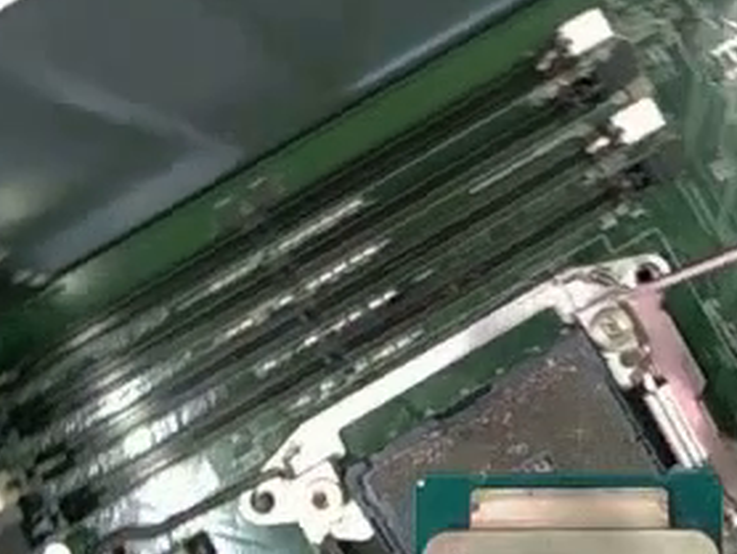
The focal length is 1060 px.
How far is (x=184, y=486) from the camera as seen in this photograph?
233 millimetres

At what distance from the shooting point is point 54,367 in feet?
0.765

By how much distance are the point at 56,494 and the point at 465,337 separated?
9.0cm

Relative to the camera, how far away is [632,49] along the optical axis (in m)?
0.217

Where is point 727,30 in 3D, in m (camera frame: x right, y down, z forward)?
(0.077, -0.053, 0.217)

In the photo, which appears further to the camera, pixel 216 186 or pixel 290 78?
pixel 216 186

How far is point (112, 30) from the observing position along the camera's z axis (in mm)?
124

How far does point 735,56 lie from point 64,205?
138 mm

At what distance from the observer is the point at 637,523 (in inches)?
6.02

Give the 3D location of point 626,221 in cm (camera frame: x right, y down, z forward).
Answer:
(5.5, -1.2, 22.0)

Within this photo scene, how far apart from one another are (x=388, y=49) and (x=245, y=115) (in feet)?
0.107

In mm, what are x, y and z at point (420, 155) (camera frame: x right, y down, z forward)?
(11, -26, 223)

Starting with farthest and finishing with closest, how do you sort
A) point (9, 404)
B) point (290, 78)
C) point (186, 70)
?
point (9, 404)
point (290, 78)
point (186, 70)

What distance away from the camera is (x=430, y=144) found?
222 millimetres

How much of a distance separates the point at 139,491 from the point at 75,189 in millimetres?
76

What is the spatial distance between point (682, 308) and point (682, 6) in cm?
6.5

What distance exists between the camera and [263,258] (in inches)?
9.01

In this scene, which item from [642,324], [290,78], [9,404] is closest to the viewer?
[290,78]

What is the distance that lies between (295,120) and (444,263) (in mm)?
43

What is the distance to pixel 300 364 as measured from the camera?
0.226 m

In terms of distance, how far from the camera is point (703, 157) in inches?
8.59

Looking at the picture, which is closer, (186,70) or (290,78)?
(186,70)
